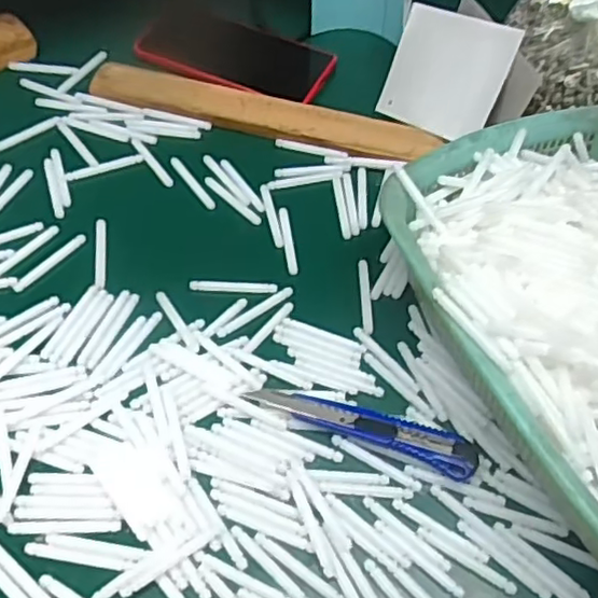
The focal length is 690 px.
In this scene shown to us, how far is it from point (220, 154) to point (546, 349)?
0.303 m

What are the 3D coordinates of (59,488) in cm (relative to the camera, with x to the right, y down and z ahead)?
(-13.3, 10.6, 39.4)

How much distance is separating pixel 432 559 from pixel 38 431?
0.236 meters

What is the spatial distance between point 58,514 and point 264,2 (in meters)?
0.488

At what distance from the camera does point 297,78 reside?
2.175ft

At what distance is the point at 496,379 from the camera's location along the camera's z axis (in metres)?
0.347

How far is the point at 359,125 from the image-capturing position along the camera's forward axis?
21.82 inches

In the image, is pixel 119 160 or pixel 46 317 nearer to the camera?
pixel 46 317

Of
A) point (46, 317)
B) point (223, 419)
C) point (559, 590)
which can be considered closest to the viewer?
point (559, 590)

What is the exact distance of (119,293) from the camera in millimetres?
471

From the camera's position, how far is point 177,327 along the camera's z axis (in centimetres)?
45.0

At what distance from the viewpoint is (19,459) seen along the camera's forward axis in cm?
40.1

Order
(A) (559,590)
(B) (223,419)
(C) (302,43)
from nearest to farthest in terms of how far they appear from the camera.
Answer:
(A) (559,590) → (B) (223,419) → (C) (302,43)

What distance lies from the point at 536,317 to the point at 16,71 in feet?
1.556

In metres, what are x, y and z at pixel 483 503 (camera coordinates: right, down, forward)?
(0.105, 0.116, 0.387)

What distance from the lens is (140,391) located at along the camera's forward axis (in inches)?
16.77

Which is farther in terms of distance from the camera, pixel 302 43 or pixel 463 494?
pixel 302 43

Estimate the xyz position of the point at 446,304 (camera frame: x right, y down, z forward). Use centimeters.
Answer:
(8.0, 0.3, 36.8)

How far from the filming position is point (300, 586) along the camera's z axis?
0.365m

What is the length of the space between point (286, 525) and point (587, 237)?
238mm

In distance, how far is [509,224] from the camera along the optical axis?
0.402 metres

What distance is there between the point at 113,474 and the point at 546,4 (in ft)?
1.457

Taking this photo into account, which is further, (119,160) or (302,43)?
(302,43)
